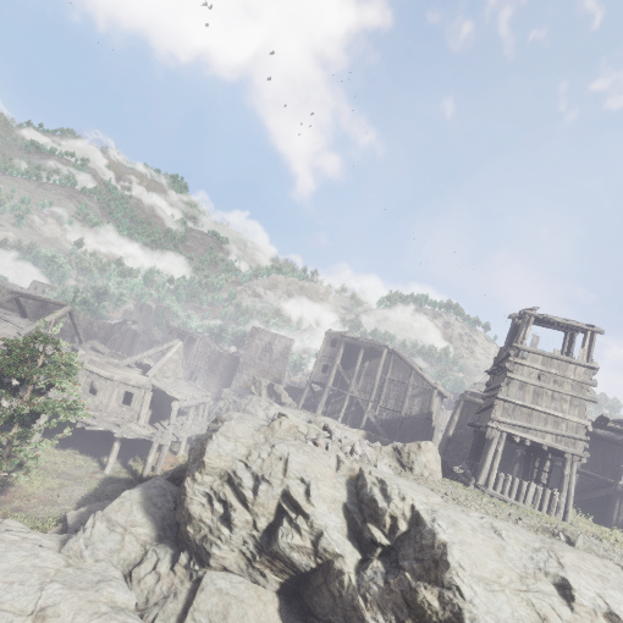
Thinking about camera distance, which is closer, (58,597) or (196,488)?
(58,597)

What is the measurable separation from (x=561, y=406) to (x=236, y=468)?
1388 centimetres

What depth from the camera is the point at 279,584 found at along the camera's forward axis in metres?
10.4

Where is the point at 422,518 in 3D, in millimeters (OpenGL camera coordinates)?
(2832, -5381, -9751)

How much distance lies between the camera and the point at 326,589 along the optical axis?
9.59 m

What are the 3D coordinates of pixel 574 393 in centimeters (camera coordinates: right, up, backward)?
(1108, -360, -1661)

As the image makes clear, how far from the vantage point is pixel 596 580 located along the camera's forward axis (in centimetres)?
958

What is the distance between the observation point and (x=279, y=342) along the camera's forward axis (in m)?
52.2

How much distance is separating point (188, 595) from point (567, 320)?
59.0 feet

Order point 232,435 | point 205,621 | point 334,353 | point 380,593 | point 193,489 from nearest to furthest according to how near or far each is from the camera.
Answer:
point 380,593, point 205,621, point 193,489, point 232,435, point 334,353

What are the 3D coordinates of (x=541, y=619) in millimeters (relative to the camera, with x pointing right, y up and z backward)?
(5072, -6849, -8267)

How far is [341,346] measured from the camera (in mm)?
39742

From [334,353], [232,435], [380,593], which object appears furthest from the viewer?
[334,353]

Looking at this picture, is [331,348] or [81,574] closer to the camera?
[81,574]

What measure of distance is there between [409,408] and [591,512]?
16.9m

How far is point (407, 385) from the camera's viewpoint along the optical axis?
37.6 metres

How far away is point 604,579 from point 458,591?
4817mm

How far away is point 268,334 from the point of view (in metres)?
52.5

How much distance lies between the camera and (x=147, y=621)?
936cm

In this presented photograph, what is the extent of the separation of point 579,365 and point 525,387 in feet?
7.82

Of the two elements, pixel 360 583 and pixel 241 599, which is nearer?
pixel 360 583

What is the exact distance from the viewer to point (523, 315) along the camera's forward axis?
62.9 feet

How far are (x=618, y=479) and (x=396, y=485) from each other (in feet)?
51.2
